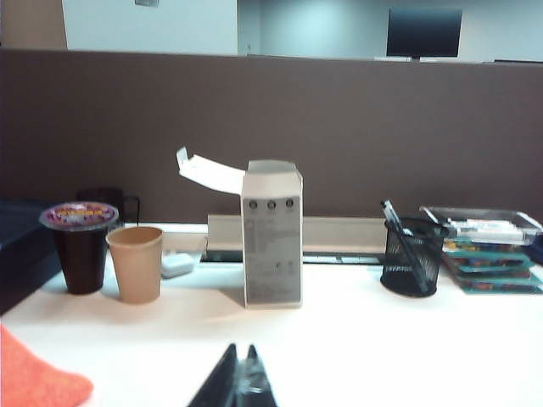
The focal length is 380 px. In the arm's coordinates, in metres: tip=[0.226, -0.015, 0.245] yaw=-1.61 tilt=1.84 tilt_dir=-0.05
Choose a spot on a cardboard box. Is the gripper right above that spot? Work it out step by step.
Cardboard box: at (271, 232)
Spot straight below the gripper: below the image
Error right in the image: about -0.002 m
Error up in the image: about 0.388 m
Image right, in the arm's axes = (cos(yaw), sin(yaw)) = (cos(-1.61), sin(-1.61)) = (-0.039, -0.999)
Image up, in the arm's axes = (-sin(yaw), cos(yaw)) = (0.999, -0.039)
Move = error right * image right + error up * image up = -0.002 * (-0.039, -0.999) + 0.388 * (0.999, -0.039) = (0.388, -0.013) m
New position = tip + move = (0.226, -0.015) + (0.388, -0.013) = (0.614, -0.028) m
Distance to move = sqrt(0.388^2 + (-0.013)^2) = 0.388 m
Lined up (within 0.02 m)? 0.388 >= 0.02, so no
